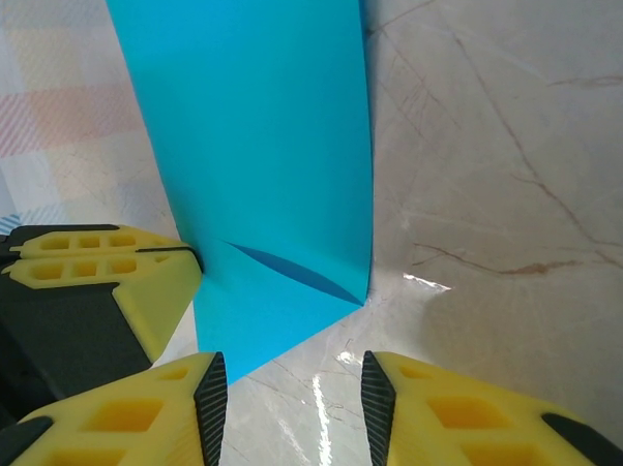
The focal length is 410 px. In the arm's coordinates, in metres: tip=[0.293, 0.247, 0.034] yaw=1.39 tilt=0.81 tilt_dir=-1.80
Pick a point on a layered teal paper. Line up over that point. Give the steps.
Layered teal paper: pixel (244, 58)
Spot straight below the gripper: (361, 323)
Gap right in the picture ≈ -0.040 m
Gap up in the picture ≈ 0.065 m
Picture right, in the arm's axes = (cos(yaw), sin(yaw)) = (cos(1.39), sin(1.39)) = (0.180, 0.984)
Picture up, in the arm's axes = (-sin(yaw), cos(yaw)) = (-0.984, 0.180)
Move = gap right × picture right + gap up × picture up = -0.040 × (0.180, 0.984) + 0.065 × (-0.984, 0.180) = (-0.071, -0.028) m
New position = tip + move = (0.293, 0.247) + (-0.071, -0.028) = (0.222, 0.219) m
Length of the move = √((-0.071)² + (-0.028)²) = 0.076 m
Lined up before the move (within 0.02 m)? 0.076 ≥ 0.02, so no
